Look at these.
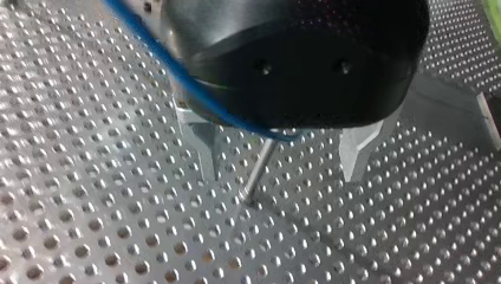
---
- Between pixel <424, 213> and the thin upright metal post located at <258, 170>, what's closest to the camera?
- the thin upright metal post located at <258, 170>
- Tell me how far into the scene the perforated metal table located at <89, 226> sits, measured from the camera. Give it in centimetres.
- 24.9 centimeters
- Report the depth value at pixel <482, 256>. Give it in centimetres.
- 32.3 centimeters
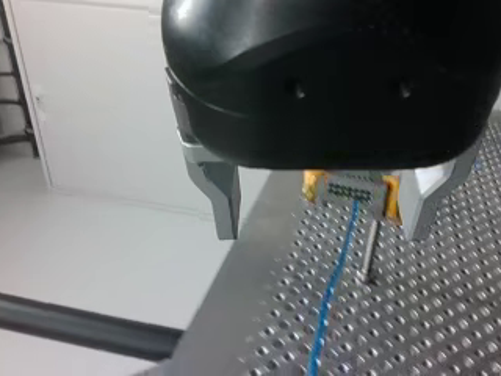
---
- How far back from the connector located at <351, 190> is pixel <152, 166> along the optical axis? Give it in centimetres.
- 138.0 centimeters
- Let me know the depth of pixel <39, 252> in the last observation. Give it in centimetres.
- 155.8 centimeters
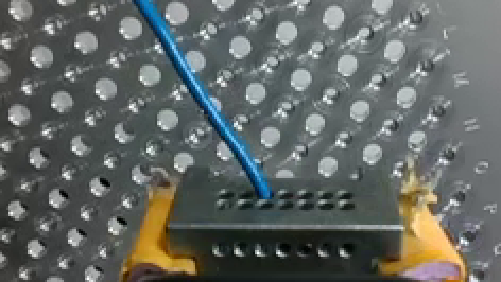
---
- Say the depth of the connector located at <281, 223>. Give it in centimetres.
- 12.0 centimeters
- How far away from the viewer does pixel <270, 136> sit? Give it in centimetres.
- 27.8 centimeters
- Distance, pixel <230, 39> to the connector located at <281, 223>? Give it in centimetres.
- 15.9 centimeters
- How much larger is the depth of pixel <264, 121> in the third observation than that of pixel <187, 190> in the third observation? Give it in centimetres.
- 14.6 centimeters
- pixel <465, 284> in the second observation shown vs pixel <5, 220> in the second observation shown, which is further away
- pixel <5, 220> in the second observation shown
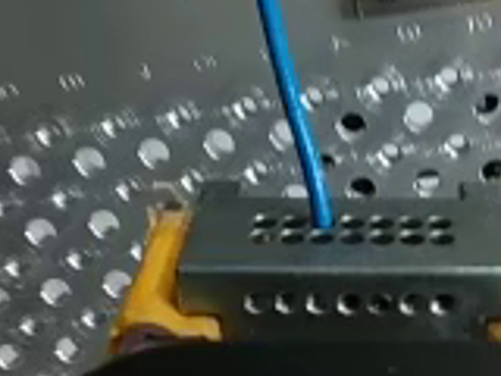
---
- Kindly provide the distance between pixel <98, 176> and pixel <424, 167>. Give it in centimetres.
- 10.0 centimeters
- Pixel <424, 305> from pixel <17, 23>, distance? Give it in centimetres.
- 20.1 centimeters
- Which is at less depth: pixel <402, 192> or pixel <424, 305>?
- pixel <424, 305>
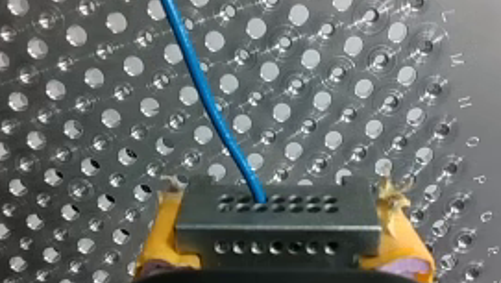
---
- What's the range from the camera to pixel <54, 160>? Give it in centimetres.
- 28.5 centimeters
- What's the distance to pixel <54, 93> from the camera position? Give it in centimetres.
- 27.6 centimeters
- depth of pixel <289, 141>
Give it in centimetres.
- 27.2 centimeters
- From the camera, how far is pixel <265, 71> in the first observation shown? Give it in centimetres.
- 8.1 centimeters
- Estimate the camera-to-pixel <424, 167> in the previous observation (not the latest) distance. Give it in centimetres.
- 27.8 centimeters
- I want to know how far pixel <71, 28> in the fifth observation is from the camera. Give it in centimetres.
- 26.6 centimeters
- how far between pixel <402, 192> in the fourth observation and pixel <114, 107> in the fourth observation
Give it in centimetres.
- 9.0 centimeters
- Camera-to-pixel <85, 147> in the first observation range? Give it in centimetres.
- 28.5 centimeters
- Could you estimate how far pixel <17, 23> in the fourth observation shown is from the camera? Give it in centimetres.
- 28.5 centimeters
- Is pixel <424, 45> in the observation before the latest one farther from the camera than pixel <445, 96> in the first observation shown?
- no
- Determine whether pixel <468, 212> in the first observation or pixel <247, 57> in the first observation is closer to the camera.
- pixel <247, 57> in the first observation
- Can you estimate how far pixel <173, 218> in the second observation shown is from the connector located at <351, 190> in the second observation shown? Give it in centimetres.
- 148.2 centimeters
